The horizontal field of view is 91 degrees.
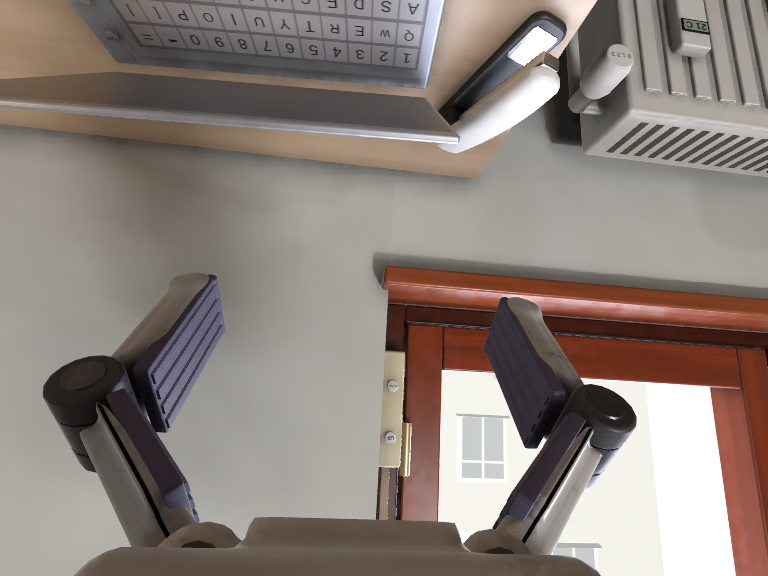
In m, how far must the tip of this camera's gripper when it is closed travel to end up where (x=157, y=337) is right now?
0.063

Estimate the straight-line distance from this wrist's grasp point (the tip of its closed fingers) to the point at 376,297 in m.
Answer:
0.371

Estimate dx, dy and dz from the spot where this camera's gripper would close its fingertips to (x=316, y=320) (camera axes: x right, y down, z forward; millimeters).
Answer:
(-79, 33, 355)

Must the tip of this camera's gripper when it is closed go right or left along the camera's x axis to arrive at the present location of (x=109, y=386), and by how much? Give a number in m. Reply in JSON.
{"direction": "left", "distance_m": 0.051}

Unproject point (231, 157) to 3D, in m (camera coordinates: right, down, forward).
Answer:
(-0.213, -0.182, 0.526)

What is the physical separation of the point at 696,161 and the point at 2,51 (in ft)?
2.741

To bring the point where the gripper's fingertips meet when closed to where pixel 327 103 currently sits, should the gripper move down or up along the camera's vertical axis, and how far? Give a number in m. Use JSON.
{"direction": "up", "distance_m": 0.141}

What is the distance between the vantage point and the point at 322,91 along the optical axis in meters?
0.341

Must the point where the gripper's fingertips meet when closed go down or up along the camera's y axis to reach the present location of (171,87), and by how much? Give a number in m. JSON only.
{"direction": "up", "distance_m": 0.158}

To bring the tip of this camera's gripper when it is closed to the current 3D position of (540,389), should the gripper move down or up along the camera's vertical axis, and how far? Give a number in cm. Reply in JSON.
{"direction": "down", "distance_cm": 1.8}

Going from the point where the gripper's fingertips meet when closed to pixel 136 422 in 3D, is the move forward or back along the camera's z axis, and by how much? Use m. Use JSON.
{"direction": "back", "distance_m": 0.059}

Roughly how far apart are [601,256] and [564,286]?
109 millimetres

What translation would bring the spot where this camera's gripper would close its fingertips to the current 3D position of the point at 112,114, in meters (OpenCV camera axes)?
(-0.132, -0.099, 0.060)

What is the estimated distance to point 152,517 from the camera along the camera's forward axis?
0.067 metres

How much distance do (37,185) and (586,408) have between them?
65.4cm

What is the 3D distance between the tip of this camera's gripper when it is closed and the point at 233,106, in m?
0.167

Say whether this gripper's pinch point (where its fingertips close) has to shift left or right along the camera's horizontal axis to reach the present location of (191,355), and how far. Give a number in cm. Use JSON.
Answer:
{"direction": "left", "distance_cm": 4.8}

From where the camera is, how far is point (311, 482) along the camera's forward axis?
1.470 feet

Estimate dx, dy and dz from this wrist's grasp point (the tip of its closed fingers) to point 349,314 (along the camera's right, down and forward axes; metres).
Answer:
(-0.037, 0.026, 0.361)

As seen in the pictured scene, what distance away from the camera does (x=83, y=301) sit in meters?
0.462
